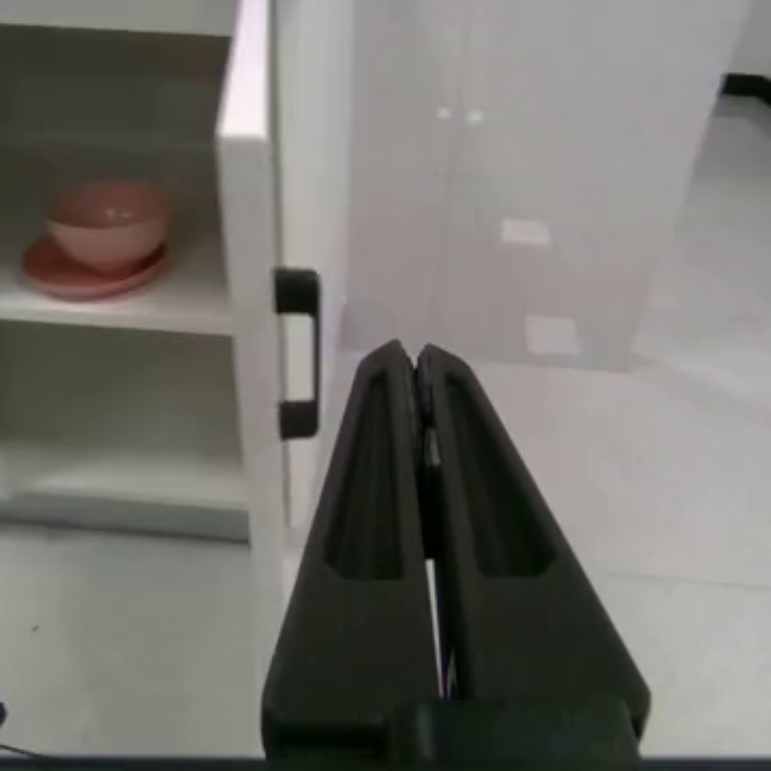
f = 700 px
[request] If a hand at the photo's centre retreats from the pink plate at <61, 277>, does it go left or right?
[reply] Right.
[request] Which way should the camera turn, left or right, for the bowl at <103, 232> to leave the frame before whatever is at the centre of the current view does?
[reply] Right.
